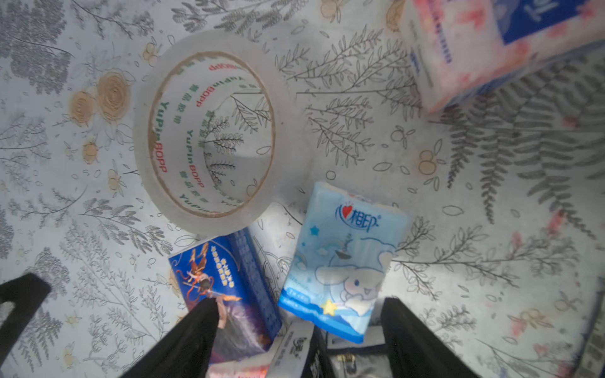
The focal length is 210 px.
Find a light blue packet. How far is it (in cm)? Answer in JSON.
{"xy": [344, 261], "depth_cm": 11.0}
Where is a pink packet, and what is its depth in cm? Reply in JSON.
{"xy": [491, 49], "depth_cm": 8.8}
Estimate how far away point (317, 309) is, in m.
0.118
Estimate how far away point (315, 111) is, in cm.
13.9
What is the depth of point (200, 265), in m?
0.135
